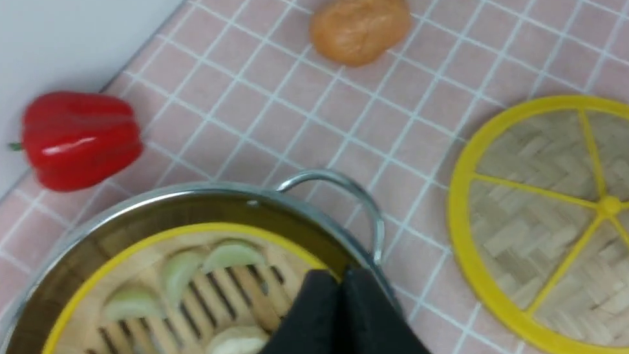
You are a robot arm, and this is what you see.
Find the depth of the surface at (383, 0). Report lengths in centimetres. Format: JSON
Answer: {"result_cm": 45.6}
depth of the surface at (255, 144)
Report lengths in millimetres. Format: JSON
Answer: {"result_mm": 462}
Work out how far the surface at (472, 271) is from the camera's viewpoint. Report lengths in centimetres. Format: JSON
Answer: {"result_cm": 41.1}
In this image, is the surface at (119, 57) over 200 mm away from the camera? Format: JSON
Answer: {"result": true}
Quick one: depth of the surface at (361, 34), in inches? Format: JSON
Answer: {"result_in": 17.9}
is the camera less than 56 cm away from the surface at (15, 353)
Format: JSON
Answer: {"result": true}
